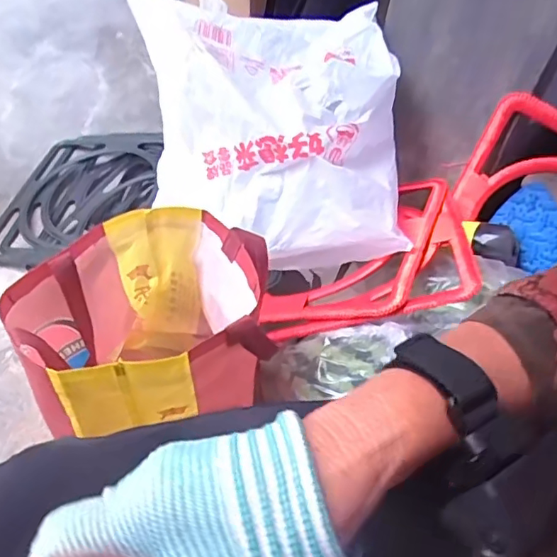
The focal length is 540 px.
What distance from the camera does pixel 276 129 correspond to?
0.669m

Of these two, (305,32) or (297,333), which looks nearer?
(297,333)

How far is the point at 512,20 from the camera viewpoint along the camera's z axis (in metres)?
0.619

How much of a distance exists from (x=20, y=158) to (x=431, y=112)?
30.61 inches

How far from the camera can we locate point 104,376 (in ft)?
1.600

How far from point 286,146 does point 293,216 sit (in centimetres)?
8.6

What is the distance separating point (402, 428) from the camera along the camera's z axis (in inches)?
8.97

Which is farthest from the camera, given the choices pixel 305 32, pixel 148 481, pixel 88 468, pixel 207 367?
pixel 305 32

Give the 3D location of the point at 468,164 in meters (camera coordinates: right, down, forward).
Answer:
(0.264, -0.158, 0.768)

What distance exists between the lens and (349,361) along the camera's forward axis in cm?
61.1

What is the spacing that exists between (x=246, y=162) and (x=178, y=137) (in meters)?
0.115

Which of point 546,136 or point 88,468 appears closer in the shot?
point 88,468

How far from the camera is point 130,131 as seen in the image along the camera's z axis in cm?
112.3

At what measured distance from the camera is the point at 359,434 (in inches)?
8.90

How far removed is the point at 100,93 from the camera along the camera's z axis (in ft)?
3.930

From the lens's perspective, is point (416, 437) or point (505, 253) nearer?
point (416, 437)

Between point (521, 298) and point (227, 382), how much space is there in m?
0.335

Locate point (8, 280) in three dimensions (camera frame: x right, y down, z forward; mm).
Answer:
(-437, 3, 871)

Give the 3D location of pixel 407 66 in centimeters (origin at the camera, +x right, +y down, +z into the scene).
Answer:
(17.4, -28.7, 75.4)

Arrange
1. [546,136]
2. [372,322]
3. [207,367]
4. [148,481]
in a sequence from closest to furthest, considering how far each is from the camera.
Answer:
[148,481] < [207,367] < [372,322] < [546,136]

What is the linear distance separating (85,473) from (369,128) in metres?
0.598

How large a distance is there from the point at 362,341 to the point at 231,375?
6.04 inches

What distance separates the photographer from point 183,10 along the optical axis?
2.423 feet
